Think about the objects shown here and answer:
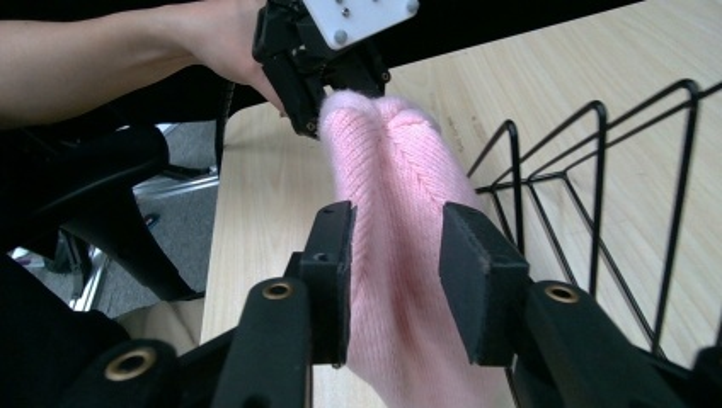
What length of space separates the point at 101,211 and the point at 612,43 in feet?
2.033

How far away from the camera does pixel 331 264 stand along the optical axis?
2.87 inches

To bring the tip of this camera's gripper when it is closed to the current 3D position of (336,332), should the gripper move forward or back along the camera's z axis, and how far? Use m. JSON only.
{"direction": "back", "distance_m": 0.035}

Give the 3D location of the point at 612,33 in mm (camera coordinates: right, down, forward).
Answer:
(281, -191, 410)

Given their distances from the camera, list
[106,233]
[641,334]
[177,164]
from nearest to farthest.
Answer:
[641,334] → [106,233] → [177,164]

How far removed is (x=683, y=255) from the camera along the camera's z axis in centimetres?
26.8

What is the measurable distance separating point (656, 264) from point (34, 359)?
1.717ft

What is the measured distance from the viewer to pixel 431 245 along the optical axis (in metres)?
0.148

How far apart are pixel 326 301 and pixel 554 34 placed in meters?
0.475

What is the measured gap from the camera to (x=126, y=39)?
28.3 cm

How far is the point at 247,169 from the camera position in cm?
40.9

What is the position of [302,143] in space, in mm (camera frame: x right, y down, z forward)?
(-65, -67, 413)

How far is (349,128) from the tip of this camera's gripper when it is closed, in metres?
0.049

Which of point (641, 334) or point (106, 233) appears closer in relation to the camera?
point (641, 334)

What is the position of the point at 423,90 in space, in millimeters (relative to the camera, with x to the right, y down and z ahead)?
(71, -128, 418)

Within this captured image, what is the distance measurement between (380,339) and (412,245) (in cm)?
3.8

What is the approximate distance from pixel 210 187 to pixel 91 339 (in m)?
0.968

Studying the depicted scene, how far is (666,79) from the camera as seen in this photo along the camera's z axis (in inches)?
14.13

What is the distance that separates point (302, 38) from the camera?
215mm

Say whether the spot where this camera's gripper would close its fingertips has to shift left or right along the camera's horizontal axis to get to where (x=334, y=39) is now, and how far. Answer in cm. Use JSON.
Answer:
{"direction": "left", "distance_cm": 2.3}

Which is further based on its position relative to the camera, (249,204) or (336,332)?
(249,204)

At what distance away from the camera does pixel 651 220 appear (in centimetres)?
28.7

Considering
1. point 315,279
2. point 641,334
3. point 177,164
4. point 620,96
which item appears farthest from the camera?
point 177,164

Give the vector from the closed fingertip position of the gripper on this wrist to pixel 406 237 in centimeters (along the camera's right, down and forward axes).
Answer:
(1.0, 0.7, 3.7)

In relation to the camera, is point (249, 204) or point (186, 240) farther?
point (186, 240)

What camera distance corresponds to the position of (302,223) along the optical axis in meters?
0.353

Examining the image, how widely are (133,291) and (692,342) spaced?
1.412 meters
